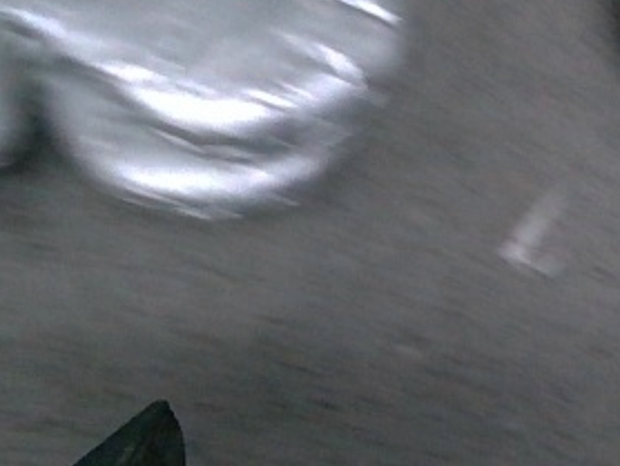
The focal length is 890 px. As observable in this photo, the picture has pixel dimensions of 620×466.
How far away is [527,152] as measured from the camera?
0.991 ft

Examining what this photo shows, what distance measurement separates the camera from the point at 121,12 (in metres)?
0.251

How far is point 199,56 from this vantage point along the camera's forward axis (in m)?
0.245

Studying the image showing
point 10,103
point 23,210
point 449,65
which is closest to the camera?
point 10,103

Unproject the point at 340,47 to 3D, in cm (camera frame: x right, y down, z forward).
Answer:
(0.9, -5.0, 24.7)

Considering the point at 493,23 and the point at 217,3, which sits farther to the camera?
the point at 493,23

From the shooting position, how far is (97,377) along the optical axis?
10.20 inches

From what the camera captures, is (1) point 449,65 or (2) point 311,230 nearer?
(2) point 311,230

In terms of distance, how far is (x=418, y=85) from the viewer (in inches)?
12.02

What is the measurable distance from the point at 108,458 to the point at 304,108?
163mm

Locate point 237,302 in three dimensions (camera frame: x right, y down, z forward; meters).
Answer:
(-0.021, 0.021, 0.271)

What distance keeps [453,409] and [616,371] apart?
58 mm

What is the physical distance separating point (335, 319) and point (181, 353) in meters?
0.046

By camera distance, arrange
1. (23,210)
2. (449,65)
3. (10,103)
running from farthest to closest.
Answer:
(449,65), (23,210), (10,103)

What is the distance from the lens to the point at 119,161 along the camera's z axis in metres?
0.261

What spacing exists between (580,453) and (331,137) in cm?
12.4

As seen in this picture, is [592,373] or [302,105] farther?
[592,373]

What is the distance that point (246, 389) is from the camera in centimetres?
26.3

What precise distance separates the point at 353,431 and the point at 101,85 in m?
0.119

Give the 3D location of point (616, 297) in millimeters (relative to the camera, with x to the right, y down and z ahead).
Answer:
(103, 22, 288)

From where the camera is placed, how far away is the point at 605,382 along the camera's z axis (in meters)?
0.277

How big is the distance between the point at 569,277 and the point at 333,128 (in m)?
0.097

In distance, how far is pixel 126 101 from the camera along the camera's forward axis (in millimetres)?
247
